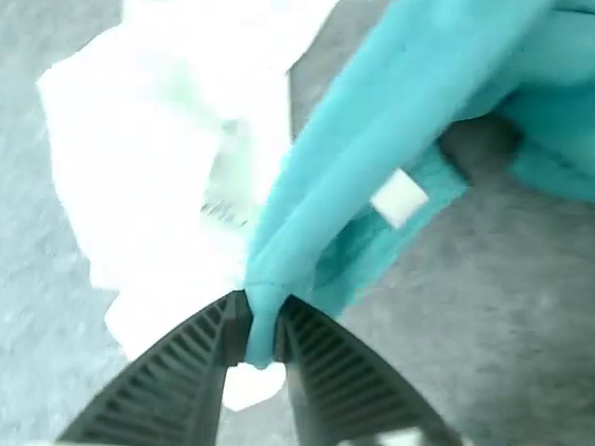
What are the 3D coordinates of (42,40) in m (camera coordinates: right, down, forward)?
(-0.170, -0.122, 0.314)

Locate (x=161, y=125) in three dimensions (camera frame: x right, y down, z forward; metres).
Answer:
(-0.067, -0.048, 0.232)

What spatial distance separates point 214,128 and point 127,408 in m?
0.204

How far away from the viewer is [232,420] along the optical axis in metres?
0.281

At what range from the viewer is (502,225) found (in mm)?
249

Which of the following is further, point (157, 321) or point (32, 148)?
point (32, 148)

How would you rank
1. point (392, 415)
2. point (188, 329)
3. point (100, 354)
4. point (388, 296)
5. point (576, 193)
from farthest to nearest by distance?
point (100, 354) → point (388, 296) → point (576, 193) → point (188, 329) → point (392, 415)

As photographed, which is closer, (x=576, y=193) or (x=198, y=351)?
(x=198, y=351)

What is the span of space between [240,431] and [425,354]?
11.7 cm

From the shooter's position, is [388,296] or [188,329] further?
[388,296]

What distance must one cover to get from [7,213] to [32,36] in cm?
12.0

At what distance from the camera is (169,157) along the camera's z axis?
22.5 centimetres

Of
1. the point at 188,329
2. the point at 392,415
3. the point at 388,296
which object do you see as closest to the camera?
the point at 392,415

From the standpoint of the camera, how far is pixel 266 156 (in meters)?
0.272

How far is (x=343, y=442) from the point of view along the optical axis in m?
0.081

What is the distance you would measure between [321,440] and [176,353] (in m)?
0.037

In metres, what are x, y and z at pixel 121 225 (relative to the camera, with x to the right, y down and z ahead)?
(-0.086, 0.001, 0.230)

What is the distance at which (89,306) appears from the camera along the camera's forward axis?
1.001 ft

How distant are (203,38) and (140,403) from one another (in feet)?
0.711

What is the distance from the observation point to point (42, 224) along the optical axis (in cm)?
31.3

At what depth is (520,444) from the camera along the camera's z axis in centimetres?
24.3

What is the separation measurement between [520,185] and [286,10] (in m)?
0.156

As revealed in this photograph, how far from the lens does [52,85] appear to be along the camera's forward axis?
223 mm
